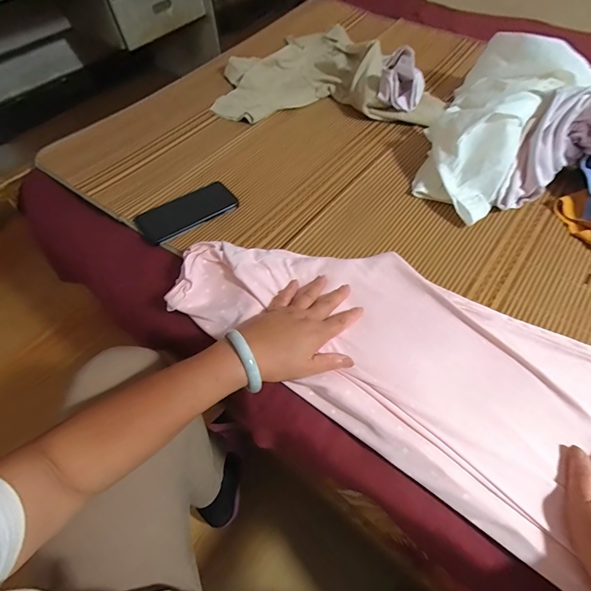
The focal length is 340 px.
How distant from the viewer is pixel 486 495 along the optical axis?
12.67 inches

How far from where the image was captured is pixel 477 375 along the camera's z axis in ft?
1.27

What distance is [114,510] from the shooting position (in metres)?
0.43

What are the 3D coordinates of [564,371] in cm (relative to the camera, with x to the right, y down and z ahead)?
(31.3, 8.9, 39.2)

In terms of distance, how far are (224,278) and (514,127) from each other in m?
0.49

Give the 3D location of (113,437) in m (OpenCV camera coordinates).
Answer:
(-0.179, 0.140, 0.332)

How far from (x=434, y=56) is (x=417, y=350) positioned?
0.83 metres

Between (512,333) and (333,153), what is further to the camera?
(333,153)

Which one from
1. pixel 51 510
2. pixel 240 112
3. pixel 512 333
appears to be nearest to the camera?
pixel 51 510

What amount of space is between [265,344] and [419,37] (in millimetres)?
967

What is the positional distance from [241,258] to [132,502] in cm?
35.6

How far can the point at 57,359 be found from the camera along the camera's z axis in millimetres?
1017

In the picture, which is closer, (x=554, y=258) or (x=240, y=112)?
(x=554, y=258)

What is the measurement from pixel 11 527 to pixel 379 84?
2.632 ft

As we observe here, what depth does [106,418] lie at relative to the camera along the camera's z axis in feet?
1.10

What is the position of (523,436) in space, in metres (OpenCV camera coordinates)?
(0.241, 0.149, 0.355)

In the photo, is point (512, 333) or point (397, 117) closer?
point (512, 333)

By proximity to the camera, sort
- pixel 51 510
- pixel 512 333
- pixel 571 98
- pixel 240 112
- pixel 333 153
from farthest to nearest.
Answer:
pixel 240 112
pixel 333 153
pixel 571 98
pixel 512 333
pixel 51 510

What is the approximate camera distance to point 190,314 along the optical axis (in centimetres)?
45.3

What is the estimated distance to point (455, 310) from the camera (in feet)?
1.43

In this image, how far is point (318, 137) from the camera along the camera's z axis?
68.1cm

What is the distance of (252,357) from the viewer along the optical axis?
1.170 ft

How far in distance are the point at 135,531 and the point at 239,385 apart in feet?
0.90
